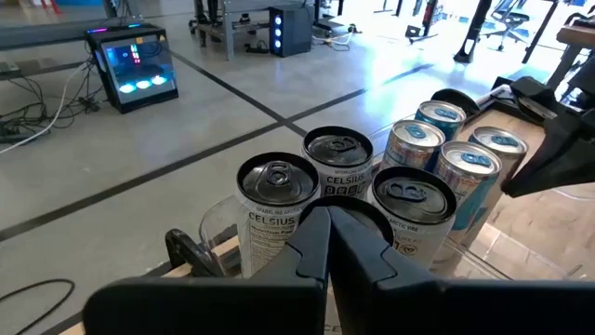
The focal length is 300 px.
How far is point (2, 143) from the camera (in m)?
1.833
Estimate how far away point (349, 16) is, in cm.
456.4
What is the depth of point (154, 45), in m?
2.148
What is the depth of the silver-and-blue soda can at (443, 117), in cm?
34.6
